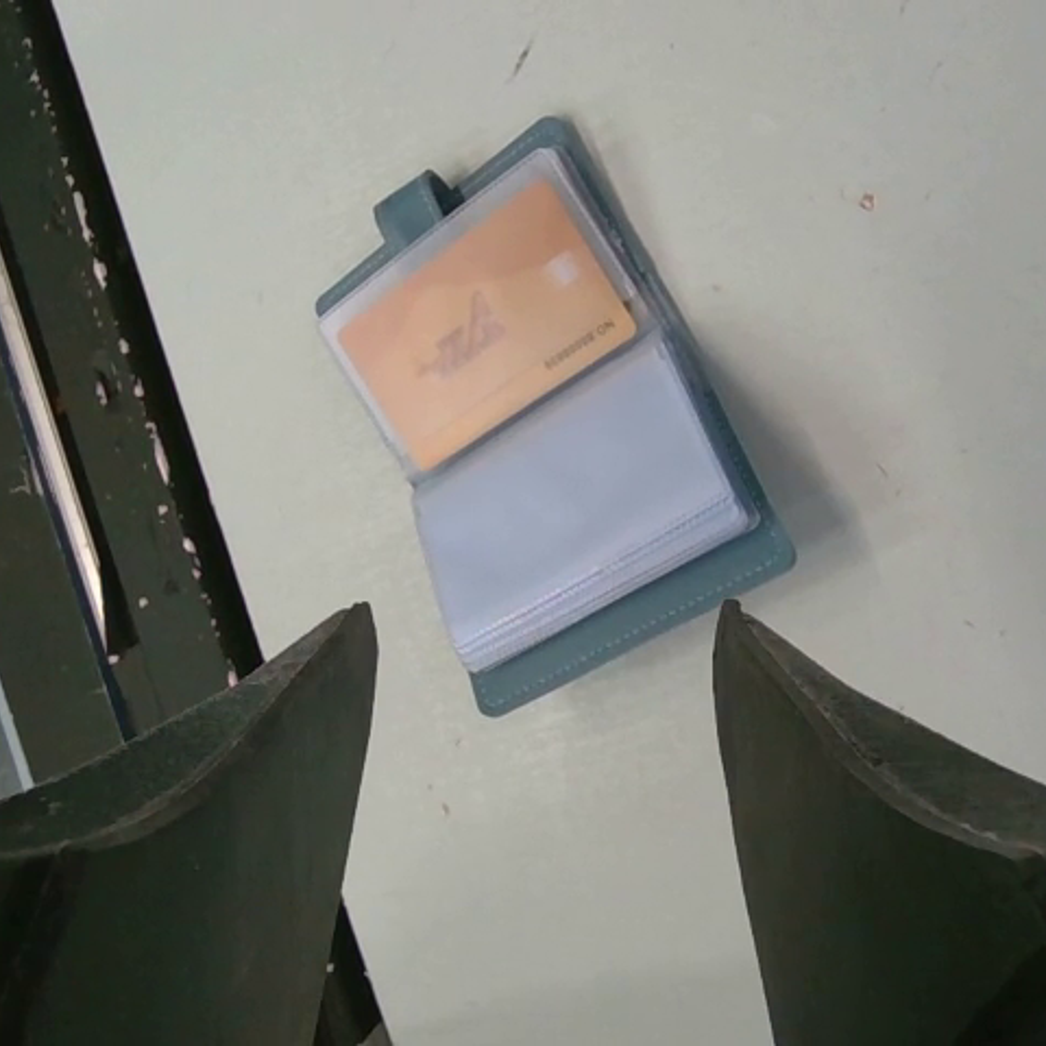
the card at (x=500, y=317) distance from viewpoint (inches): 11
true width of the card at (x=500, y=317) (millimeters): 54
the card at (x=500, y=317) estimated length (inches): 3
